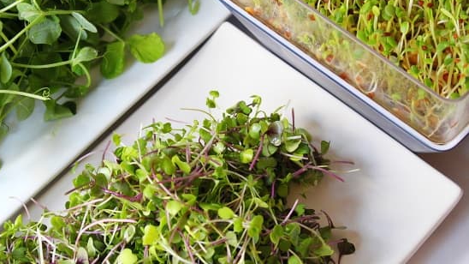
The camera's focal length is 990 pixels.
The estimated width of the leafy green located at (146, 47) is 1.9 cm.
